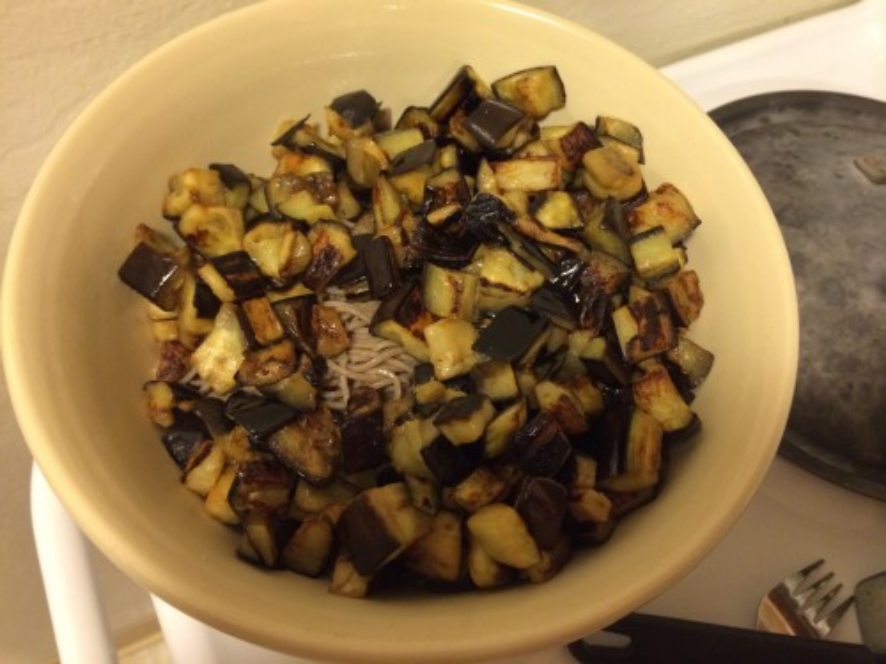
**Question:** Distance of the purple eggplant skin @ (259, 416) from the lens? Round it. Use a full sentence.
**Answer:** The purple eggplant skin @ (259, 416) lies at roughly 20 inches from the camera.

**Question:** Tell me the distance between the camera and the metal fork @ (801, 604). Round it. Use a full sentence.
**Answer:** From the viewpoint of this photo, the metal fork @ (801, 604) is 21 inches away.

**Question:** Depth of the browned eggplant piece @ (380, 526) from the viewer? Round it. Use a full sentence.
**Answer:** The camera is separated from the browned eggplant piece @ (380, 526) by 18 inches.

